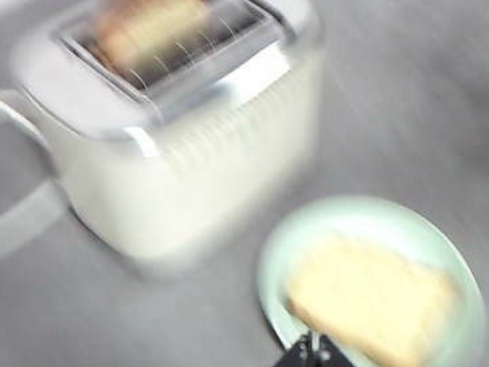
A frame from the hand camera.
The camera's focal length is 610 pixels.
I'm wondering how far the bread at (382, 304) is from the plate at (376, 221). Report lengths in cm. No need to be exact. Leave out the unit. 10
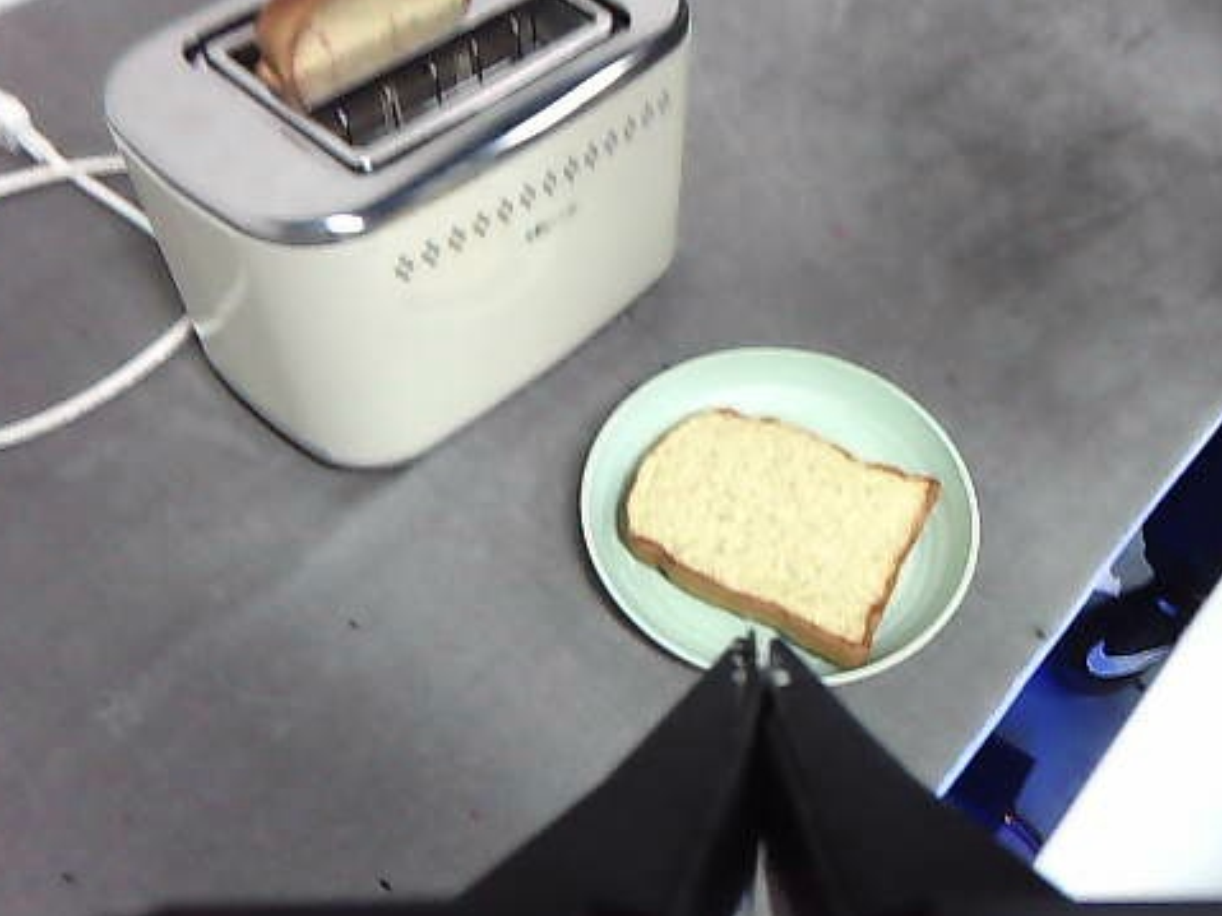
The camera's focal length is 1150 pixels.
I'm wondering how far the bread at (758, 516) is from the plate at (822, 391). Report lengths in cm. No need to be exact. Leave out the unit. 10
